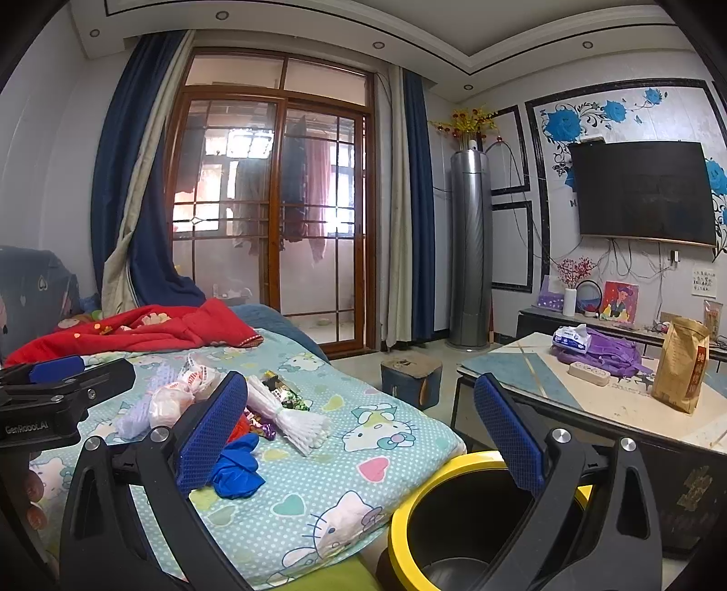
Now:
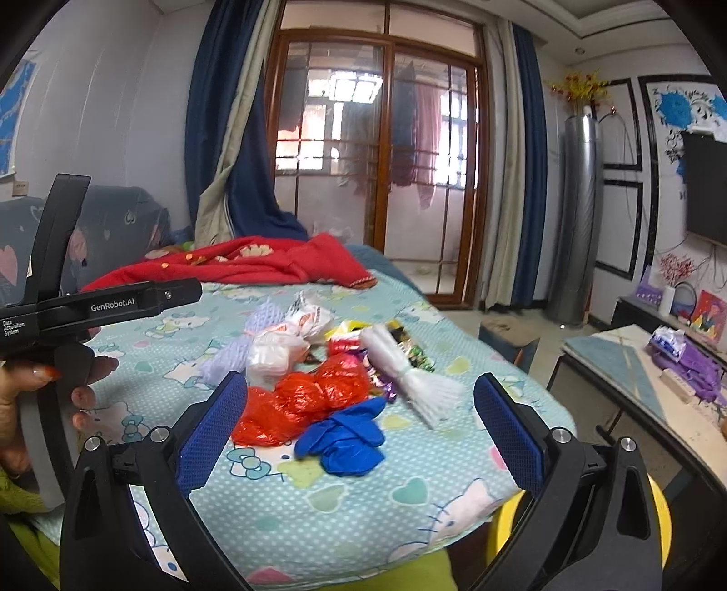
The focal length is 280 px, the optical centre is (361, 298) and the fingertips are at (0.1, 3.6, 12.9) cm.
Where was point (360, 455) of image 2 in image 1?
[240, 478]
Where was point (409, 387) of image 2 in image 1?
[282, 424]
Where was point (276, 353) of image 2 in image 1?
[169, 405]
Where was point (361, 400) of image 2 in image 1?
[239, 437]
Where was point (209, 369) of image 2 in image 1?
[122, 425]
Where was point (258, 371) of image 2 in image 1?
[159, 422]
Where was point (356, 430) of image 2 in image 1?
[235, 459]
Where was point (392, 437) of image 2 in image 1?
[271, 465]
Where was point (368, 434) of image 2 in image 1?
[244, 462]
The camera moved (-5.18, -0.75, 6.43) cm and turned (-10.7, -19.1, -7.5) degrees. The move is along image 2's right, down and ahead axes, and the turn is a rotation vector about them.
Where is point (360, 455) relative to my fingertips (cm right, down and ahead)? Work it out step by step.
Match in image 1: (240, 478)
Lens distortion: too large to triangulate
Depth ~ 19.1 cm
Right of the camera ~ -0.1 cm
Down from the camera ~ 12.0 cm
Offset = (right, down, depth) - fingertips = (-0.1, 12.0, 19.1) - (0.1, 3.6, 12.9) = (-0.2, 8.4, 6.2) cm
Would closing now pinch that exact spot? no
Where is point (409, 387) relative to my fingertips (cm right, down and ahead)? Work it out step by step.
Match in image 1: (282, 424)
Lens distortion: too large to triangulate
Depth ~ 28.1 cm
Right of the camera ~ 5.1 cm
Down from the camera ~ 9.3 cm
Offset = (right, down, depth) - fingertips = (5.1, 9.3, 28.1) - (0.1, 3.6, 12.9) = (5.0, 5.7, 15.2) cm
Would closing now pinch that exact spot? no
